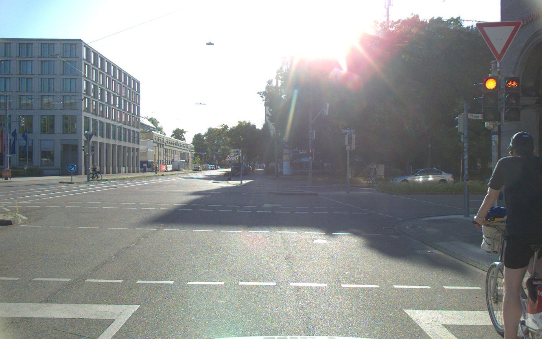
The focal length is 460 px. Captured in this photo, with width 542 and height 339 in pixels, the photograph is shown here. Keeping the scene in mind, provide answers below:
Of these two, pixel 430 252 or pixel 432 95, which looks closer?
pixel 430 252

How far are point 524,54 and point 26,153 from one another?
78.1m

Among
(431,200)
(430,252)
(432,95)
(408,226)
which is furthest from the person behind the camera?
(432,95)

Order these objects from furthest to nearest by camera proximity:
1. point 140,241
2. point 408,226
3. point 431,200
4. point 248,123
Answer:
point 248,123 → point 431,200 → point 408,226 → point 140,241

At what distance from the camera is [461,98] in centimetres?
4075

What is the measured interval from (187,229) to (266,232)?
6.50ft

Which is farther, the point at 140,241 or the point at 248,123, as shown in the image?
the point at 248,123

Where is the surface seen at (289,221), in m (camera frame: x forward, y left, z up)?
(13.53, -0.41, -1.56)

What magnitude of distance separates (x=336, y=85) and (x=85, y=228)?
45983 millimetres

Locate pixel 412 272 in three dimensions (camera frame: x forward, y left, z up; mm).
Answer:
(7086, -2123, -1570)

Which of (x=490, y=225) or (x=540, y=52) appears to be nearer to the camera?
(x=490, y=225)

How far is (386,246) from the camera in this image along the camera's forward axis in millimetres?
9672

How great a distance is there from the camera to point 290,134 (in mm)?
45991

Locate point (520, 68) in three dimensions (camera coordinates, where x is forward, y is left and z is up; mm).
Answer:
(13514, -7264, 2766)

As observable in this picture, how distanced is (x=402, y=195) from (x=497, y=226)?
20039mm

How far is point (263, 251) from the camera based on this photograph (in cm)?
862

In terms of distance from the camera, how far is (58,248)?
8.53 meters

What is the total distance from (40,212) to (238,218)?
626cm

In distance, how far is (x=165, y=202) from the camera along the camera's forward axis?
1877 cm

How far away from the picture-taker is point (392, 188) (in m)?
24.7

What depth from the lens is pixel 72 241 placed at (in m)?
9.25

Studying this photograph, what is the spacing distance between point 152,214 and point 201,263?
25.1ft

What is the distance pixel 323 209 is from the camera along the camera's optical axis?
56.7 feet
